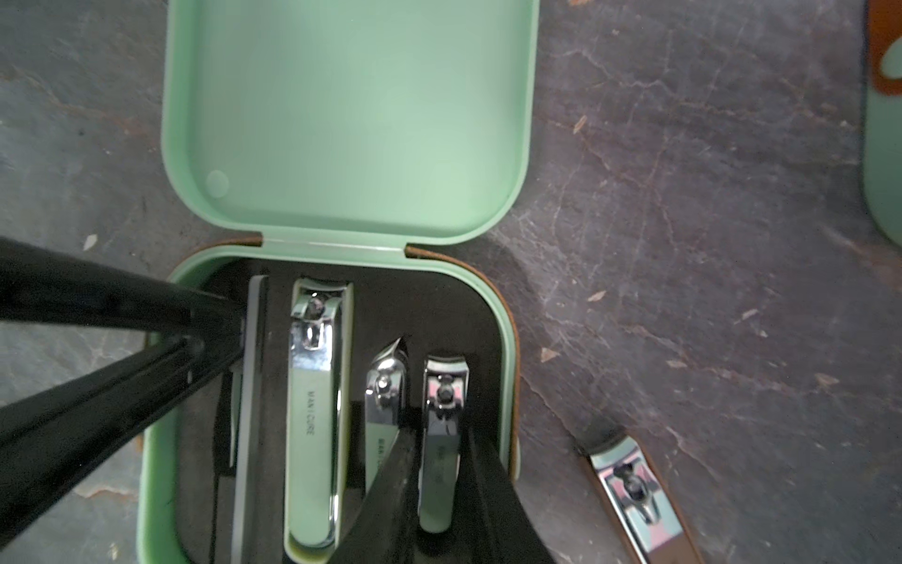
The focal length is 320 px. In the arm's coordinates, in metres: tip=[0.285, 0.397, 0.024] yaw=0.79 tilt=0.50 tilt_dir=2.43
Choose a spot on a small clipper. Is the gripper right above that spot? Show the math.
Small clipper: pixel (441, 391)
Where the gripper would land: (445, 452)
Error right in the picture: about -0.001 m
Error up in the picture: about 0.018 m
Picture right, in the arm's axes = (cos(yaw), sin(yaw)) = (cos(0.79), sin(0.79)) = (0.704, 0.710)
Picture up, in the arm's axes = (-sin(yaw), cos(yaw)) = (-0.710, 0.704)
Move = error right * picture right + error up * picture up = -0.001 * (0.704, 0.710) + 0.018 * (-0.710, 0.704) = (-0.013, 0.012) m
Target = tip + move = (0.285, 0.397) + (-0.013, 0.012) = (0.272, 0.409) m
Distance to move = sqrt((-0.013)^2 + 0.012^2) = 0.018 m
Lined up (within 0.02 m)? 0.018 < 0.02, so yes
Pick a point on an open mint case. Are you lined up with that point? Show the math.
Open mint case: pixel (341, 121)
Where the gripper would land: (445, 452)
Error right in the picture: about -0.036 m
Error up in the picture: about 0.099 m
Picture right, in the arm's axes = (cos(yaw), sin(yaw)) = (cos(0.79), sin(0.79)) = (0.704, 0.710)
Picture up, in the arm's axes = (-sin(yaw), cos(yaw)) = (-0.710, 0.704)
Move = error right * picture right + error up * picture up = -0.036 * (0.704, 0.710) + 0.099 * (-0.710, 0.704) = (-0.096, 0.044) m
Target = tip + move = (0.285, 0.397) + (-0.096, 0.044) = (0.189, 0.441) m
Distance to move = sqrt((-0.096)^2 + 0.044^2) = 0.106 m
Lined up (within 0.02 m)? 0.106 >= 0.02, so no
